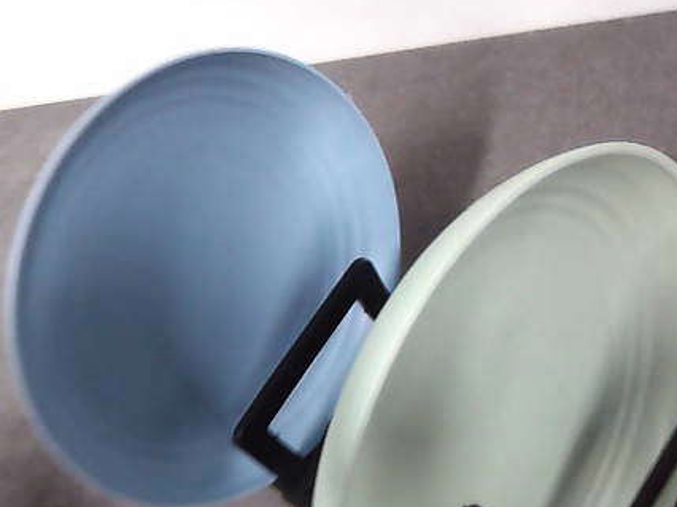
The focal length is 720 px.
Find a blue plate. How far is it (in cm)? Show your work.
Pixel: (205, 204)
Opposite edges: (68, 467), (313, 71)
Apparent span = sqrt((313 - 68)^2 + (467 - 71)^2) = 466 px
Actual span ≈ 19.3 cm
Depth = focal length * actual span / apparent span = 720 * 19.3 / 466 = 29.8 cm
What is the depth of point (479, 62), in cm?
46.2
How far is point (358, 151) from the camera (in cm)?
33.8
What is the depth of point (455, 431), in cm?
22.9
